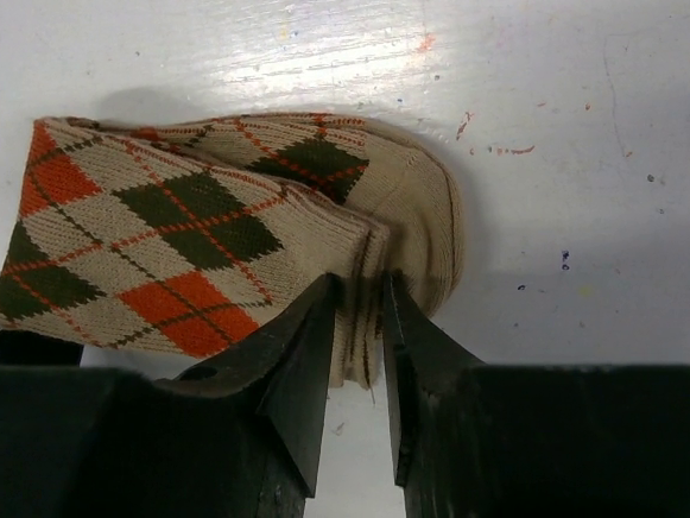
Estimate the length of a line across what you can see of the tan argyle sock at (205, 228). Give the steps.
Real size ≈ 15.5 cm
Edge pixels: (22, 198), (460, 270)
Apparent size = √((460 − 22)² + (270 − 198)²) = 444 px
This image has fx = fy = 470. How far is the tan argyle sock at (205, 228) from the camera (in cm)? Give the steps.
Depth = focal length × real size ÷ apparent size = 470 × 15.5 ÷ 444 = 16.4 cm
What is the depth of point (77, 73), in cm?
18.0
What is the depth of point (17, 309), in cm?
17.6
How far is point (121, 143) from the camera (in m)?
0.152
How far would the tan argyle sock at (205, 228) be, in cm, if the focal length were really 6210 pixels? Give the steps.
Depth = focal length × real size ÷ apparent size = 6210 × 15.5 ÷ 444 = 216.8 cm
